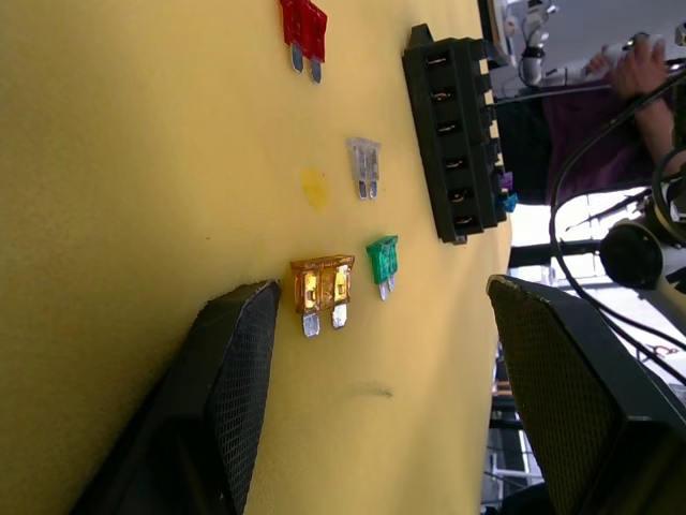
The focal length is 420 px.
Checking: how far is pixel (106, 395) from my camera right now in m? Leave out the unit.
0.063
What depth does the camera see pixel (298, 408) at in m? Leave out the unit.
0.098
Looking at this photo, is pixel (80, 44) farther from the camera than the tan fuse near (323, 291)? Write 1 for yes and 0 for no.
0
If you stretched a string from the tan fuse near (323, 291) straight to pixel (106, 395), how long would it be in m? Leave out the unit.
0.056
If you stretched a string from pixel (489, 116) straight to pixel (158, 123), how long would it be in m? Leave out the unit.
0.175
i need the depth for pixel (158, 123)
Report lengths in m. Leave out the unit.
0.073
